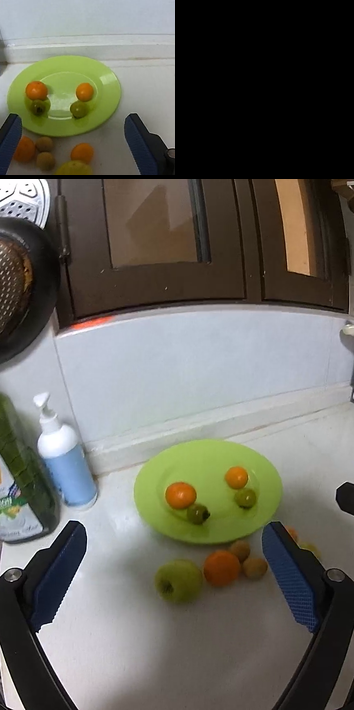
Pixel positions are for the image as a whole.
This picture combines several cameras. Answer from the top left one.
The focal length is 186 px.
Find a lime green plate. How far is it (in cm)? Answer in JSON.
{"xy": [107, 99], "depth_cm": 33.2}
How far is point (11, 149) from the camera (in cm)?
9.4
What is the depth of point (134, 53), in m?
0.442
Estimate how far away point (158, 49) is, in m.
0.430
